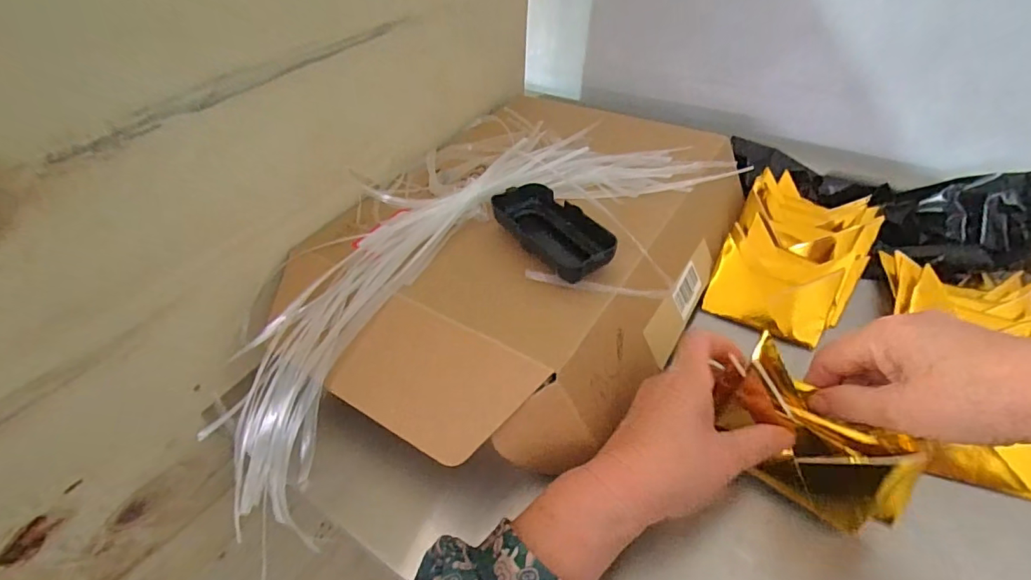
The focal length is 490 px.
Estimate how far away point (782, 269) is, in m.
0.44
